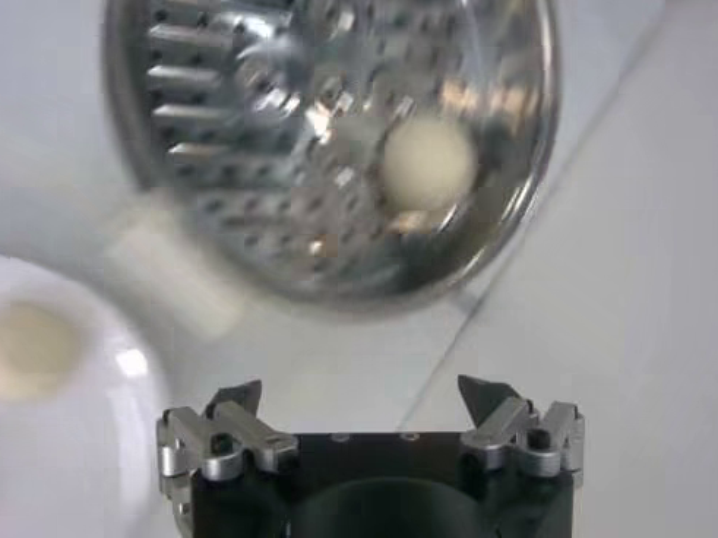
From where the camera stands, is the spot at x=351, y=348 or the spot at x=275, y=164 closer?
spot at x=275, y=164
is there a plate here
yes
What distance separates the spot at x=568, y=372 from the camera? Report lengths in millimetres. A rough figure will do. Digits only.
699
